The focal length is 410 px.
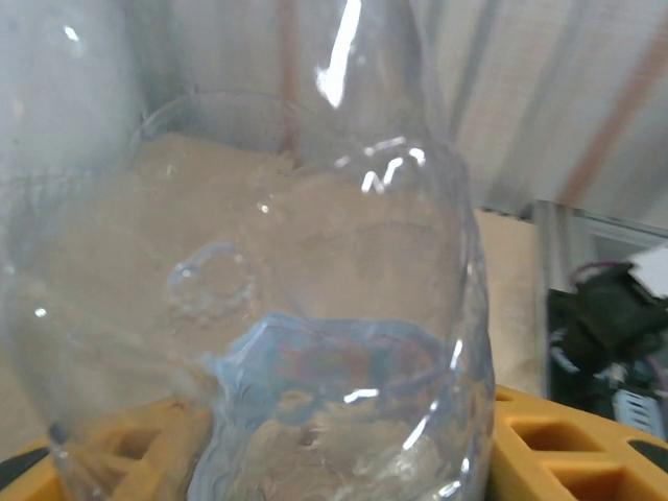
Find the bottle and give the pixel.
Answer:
(312,313)

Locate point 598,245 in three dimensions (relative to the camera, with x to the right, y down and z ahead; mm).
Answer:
(438, -3, 656)

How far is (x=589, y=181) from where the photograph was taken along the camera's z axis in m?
0.676

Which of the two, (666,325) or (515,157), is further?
(515,157)

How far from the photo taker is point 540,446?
7.2cm

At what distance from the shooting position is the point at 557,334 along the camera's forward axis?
0.515m

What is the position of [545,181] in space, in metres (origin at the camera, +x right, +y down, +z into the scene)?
(0.373, -0.116, 0.700)

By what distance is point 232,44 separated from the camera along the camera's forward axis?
2.268 ft

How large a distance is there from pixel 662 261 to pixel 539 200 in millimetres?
354

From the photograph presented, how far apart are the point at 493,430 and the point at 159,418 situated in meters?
0.058

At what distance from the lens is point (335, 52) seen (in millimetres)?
649

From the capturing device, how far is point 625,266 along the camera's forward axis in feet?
1.345

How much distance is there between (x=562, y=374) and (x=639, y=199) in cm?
37.8

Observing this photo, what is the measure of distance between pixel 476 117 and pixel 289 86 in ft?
1.043

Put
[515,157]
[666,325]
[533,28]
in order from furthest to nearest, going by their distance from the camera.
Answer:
[515,157] → [533,28] → [666,325]

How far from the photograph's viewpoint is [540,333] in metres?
0.534

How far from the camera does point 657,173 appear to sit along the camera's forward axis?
634 millimetres

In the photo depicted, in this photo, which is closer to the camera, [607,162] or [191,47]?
[607,162]
